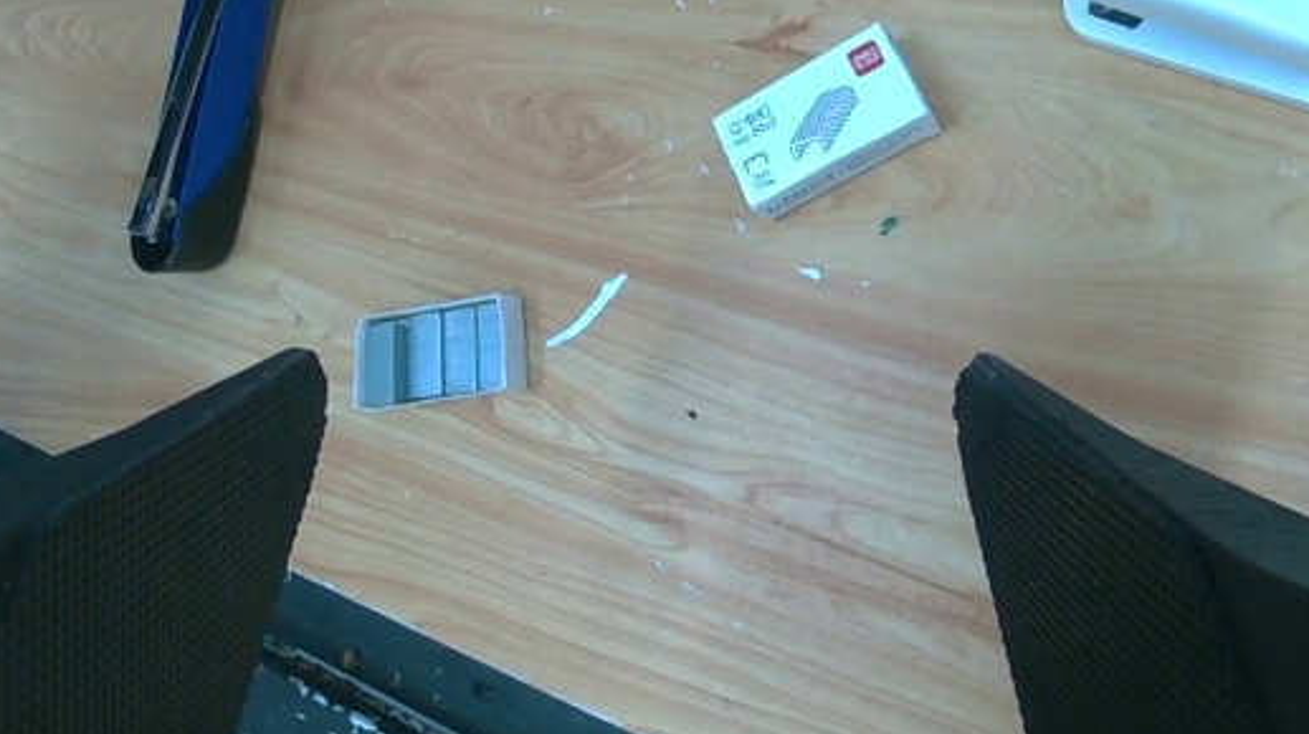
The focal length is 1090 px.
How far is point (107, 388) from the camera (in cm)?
41.9
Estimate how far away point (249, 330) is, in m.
0.392
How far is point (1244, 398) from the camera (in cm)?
25.4
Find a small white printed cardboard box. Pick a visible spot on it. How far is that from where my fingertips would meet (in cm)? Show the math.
Where the fingertips would meet: pixel (635, 375), depth: about 14.9 cm
Small white printed cardboard box: pixel (841, 112), depth: about 29.1 cm
Ahead = object depth - fingertip depth = 29.1 - 14.9 = 14.2 cm
Right of the fingertips: about 4.9 cm
Down from the fingertips: about -5.1 cm
Distance = sqrt(ahead^2 + right^2 + down^2) = sqrt(14.2^2 + 4.9^2 + (-5.1)^2) = 15.9 cm
